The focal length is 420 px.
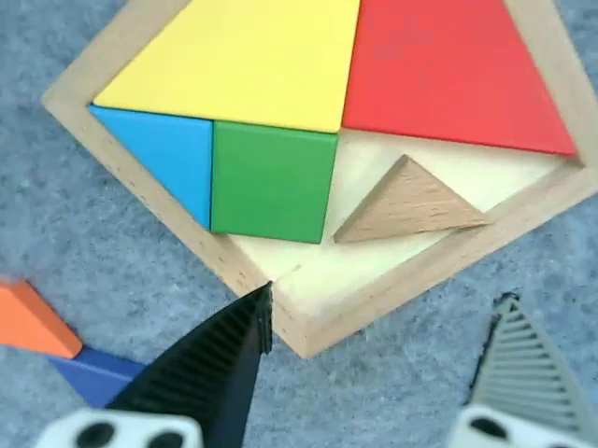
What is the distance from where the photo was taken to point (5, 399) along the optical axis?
19.0cm

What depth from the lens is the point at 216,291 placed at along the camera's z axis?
156mm

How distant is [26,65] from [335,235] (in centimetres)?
10.5

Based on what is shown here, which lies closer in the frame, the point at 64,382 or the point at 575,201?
the point at 575,201

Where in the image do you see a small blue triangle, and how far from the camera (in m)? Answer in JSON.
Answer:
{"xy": [166, 157], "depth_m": 0.123}

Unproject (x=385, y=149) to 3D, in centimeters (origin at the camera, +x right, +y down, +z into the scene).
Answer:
(2.6, -2.2, 12.6)

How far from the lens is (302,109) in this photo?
0.374 ft

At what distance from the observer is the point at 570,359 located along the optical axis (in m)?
0.16

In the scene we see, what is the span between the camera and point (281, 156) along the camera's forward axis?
12.1 centimetres

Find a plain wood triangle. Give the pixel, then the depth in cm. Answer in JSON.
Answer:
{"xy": [412, 202], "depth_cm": 12.7}

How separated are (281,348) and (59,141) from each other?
0.352ft

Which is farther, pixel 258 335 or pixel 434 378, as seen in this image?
pixel 434 378

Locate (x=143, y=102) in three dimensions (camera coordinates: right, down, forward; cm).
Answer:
(-4.3, -3.3, 11.6)

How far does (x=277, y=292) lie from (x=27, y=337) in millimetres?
95

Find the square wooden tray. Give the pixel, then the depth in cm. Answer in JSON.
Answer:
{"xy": [423, 278], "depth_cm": 13.8}

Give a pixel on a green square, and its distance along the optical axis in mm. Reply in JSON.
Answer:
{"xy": [273, 182], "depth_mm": 125}

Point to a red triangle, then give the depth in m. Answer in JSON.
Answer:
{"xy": [443, 66], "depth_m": 0.107}

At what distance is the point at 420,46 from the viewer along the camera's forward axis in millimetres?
106

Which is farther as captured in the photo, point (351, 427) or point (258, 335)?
point (351, 427)

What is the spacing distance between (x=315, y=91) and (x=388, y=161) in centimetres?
3.2

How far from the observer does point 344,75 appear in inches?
4.31

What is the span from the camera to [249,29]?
10.6 centimetres

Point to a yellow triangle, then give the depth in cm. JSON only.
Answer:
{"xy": [246, 63], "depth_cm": 11.0}
